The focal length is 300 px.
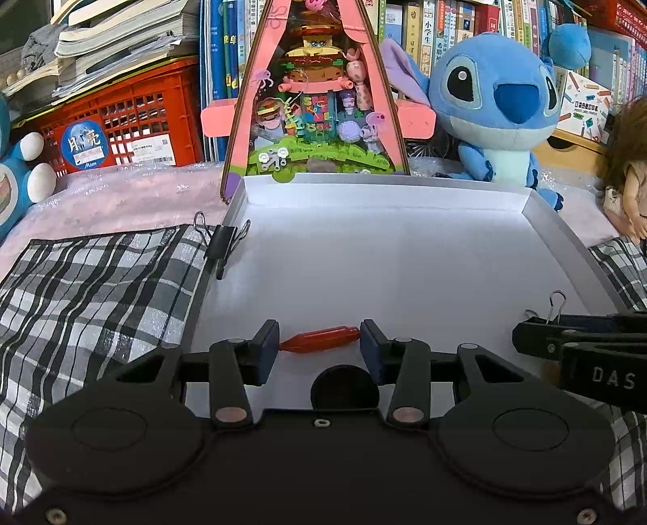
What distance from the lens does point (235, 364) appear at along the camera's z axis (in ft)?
0.27

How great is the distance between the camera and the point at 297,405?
137 millimetres

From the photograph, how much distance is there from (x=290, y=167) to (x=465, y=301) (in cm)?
18.0

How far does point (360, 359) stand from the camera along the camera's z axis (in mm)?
156

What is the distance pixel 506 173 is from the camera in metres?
0.26

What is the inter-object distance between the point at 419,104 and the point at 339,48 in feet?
0.33

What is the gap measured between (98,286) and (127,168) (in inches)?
8.08

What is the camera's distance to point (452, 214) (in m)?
0.26

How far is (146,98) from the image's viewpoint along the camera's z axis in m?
0.28

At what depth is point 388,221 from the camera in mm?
246

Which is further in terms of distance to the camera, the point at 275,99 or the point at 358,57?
the point at 275,99

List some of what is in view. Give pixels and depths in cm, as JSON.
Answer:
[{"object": "red crate", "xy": [121, 121], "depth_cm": 29.3}, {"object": "pink triangular toy house", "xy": [320, 101], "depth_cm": 23.3}, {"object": "blue plush", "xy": [502, 105], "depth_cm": 20.4}, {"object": "white tray", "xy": [384, 189], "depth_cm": 25.5}]

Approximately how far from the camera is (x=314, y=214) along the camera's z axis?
0.823 feet

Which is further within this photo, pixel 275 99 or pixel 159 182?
pixel 159 182

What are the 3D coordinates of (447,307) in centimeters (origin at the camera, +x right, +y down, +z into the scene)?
(8.3, 3.5, 18.4)

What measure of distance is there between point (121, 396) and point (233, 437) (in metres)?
0.03

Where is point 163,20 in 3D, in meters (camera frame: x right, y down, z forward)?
(-0.163, -0.241, 0.208)
